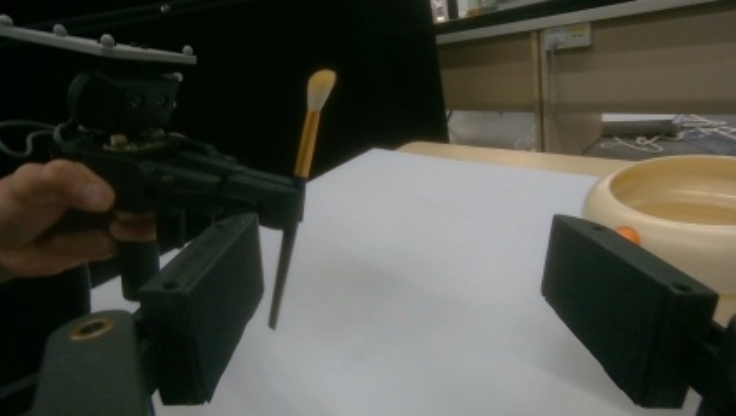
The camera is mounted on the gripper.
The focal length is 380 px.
Q: Measure how far the surface at (202, 345) and the surface at (269, 130) are from each other. (Unit: centimeters) Use a full sentence.
A: The straight-line distance between the surface at (202, 345) and the surface at (269, 130) is 133.4cm.
Q: Is the surface at (665, 354) at a shallower depth than the surface at (290, 377)? True or false?
A: True
Q: Give me the range from the camera to the surface at (287, 87). (Unit: centimeters) Use a full sentence.
A: The surface at (287, 87) sits 134.0cm from the camera.
Q: What's the range from the camera to the surface at (478, 274) in centimeters? Use a full sentence.
A: The surface at (478, 274) appears at a camera distance of 32.3cm.
